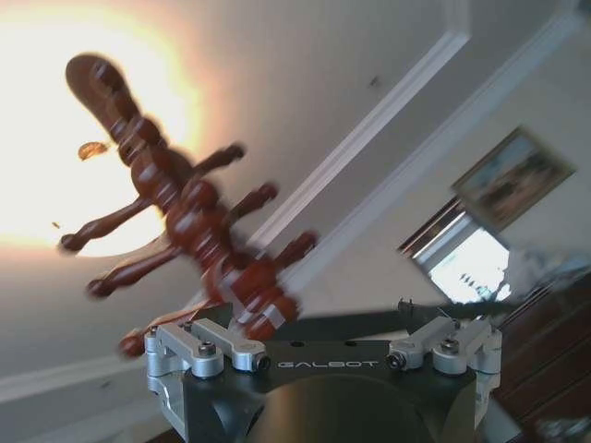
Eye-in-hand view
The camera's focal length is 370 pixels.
Okay, the spot at pixel (512,126) versus the spot at pixel (244,256): which one's closer to the camera?
Answer:
The spot at pixel (244,256)
Okay, the blurred wooden post seen at (199,240) versus the spot at pixel (514,185): which one's closer to the camera?
Answer:
The blurred wooden post seen at (199,240)
depth of the spot at pixel (568,74)
Give it in centimeters. A rough figure will do. Write numbers in words.
Answer:
Two hundred seventy-four centimetres
Tell me how far into the scene the spot at pixel (417,248) sits, measured from the camera. Give it in centimeters. A rough figure will do. Write numbers in words.
Answer:
Three hundred eight centimetres
Please give distance of the spot at pixel (499,99) from the blurred wooden post seen at (199,240). Give it in centimeters. A rough figure will do. Write numbers in words.
Answer:
Three hundred twenty-five centimetres
